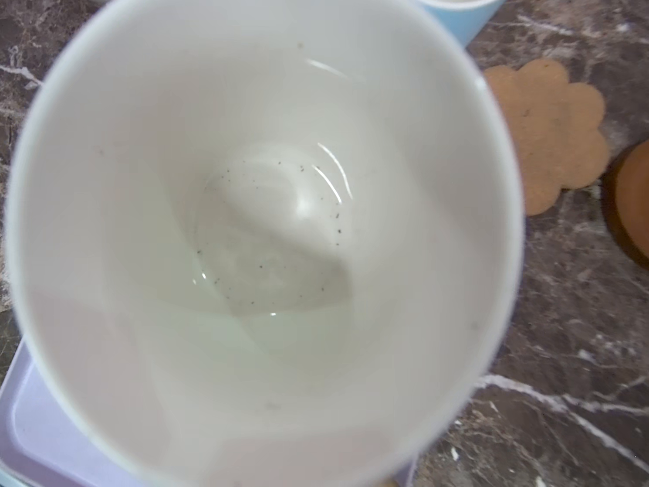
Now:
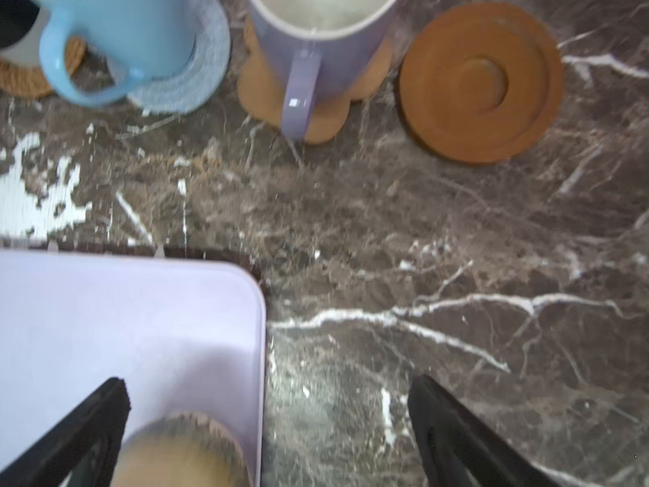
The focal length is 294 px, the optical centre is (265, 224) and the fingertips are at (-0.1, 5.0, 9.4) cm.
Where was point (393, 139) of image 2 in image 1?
[592, 229]
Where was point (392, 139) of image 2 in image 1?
[591, 229]
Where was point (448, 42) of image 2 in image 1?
out of view
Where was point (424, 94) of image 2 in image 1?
[637, 198]
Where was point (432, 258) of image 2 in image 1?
[614, 357]
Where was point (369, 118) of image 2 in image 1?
[572, 202]
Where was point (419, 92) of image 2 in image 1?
[633, 195]
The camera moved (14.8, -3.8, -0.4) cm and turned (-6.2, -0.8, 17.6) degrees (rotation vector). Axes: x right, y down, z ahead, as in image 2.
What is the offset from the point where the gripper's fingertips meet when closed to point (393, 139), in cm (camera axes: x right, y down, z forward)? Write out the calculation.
In image 1: (592, 229)
Lens distortion: small
Without the rotation = (592, 229) rotated by (6.2, 0.8, -17.6) degrees = (590, 94)
Parallax in x = 590 − 393 = 197 px
Pixels from centre = 590 − 265 = 325 px
Depth = (focal length × move right − pixels from centre × move ahead) / parallax = (294 × 14.8 − 325 × (-0.4)) / 197 = (4351.2 − (-130)) / 197 = 4481.2 / 197 = 22.7 cm
Right of the camera ≈ 9.9 cm
Down from the camera ≈ -6.1 cm
From the fingertips = (right, down, depth) − fingertips = (9.9, -6.1, 22.7) − (-0.1, 5.0, 9.4) = (10.0, -11.1, 13.3) cm
Is that point where the fingertips would close? no
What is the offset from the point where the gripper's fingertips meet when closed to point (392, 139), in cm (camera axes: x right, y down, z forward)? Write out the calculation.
In image 1: (591, 229)
Lens distortion: small
Without the rotation = (591, 229) rotated by (6.2, 0.8, -17.6) degrees = (589, 94)
Parallax in x = 589 − 392 = 197 px
Pixels from centre = 589 − 265 = 324 px
Depth = (focal length × move right − pixels from centre × move ahead) / parallax = (294 × 14.8 − 324 × (-0.4)) / 197 = (4351.2 − (-129.6)) / 197 = 4480.8 / 197 = 22.7 cm
Right of the camera ≈ 9.8 cm
Down from the camera ≈ -6.1 cm
From the fingertips = (right, down, depth) − fingertips = (9.8, -6.1, 22.7) − (-0.1, 5.0, 9.4) = (9.9, -11.1, 13.3) cm
Is that point where the fingertips would close? no
